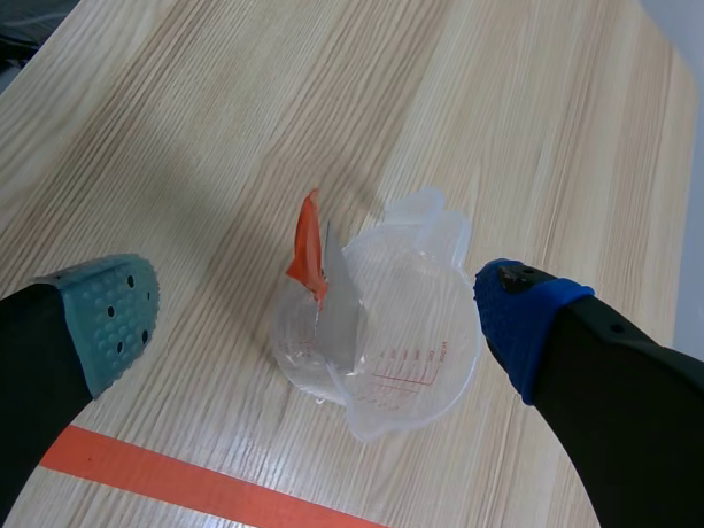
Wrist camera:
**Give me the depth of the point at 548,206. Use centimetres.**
I'd say 40.6 centimetres.

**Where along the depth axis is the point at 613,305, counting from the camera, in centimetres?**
It's 43.5 centimetres away.

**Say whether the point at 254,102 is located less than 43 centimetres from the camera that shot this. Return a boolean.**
true

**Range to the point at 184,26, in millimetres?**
The camera is 264 millimetres from the point at 184,26.

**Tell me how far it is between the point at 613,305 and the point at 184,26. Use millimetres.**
They're about 436 millimetres apart.

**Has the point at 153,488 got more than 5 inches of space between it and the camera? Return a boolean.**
true

